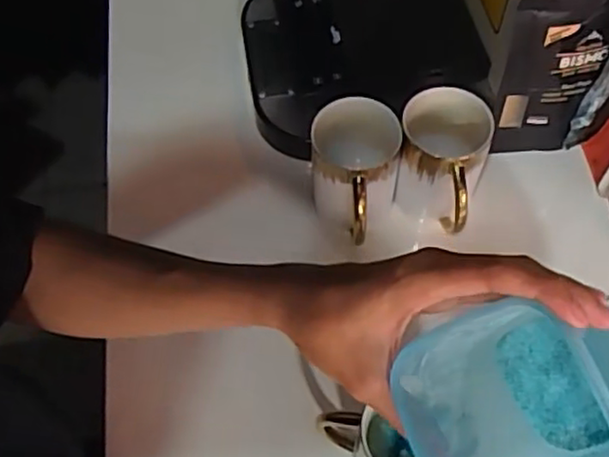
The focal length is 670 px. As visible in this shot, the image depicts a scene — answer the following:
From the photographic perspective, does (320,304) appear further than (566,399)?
No

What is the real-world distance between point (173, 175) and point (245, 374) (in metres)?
0.208

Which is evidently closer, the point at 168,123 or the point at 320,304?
the point at 320,304

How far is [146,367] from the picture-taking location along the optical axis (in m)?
0.500

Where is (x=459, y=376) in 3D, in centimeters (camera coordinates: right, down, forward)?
(8.6, 8.2, 37.1)

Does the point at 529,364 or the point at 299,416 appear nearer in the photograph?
the point at 529,364

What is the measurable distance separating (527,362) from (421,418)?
0.369 feet

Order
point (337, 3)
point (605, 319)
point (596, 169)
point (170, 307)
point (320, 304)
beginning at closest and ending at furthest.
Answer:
point (605, 319)
point (320, 304)
point (170, 307)
point (596, 169)
point (337, 3)

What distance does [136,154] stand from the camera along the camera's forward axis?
619 mm

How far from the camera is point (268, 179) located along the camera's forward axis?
61.8cm

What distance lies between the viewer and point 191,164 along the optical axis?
2.033 ft

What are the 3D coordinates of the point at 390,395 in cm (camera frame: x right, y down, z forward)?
(4.2, 8.2, 33.0)

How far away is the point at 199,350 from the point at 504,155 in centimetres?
32.5

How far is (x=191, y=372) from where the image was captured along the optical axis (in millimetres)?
501

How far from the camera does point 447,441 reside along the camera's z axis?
0.332m

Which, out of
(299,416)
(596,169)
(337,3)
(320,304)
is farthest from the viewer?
(337,3)

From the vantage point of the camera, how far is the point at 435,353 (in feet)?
1.145

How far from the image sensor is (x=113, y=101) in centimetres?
65.2

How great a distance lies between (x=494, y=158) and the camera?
0.610m

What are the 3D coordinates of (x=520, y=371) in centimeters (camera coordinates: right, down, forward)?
(13.2, 8.8, 40.8)

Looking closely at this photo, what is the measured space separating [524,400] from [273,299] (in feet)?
0.566

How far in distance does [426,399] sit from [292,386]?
17.3 cm

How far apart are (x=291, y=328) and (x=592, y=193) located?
361 millimetres
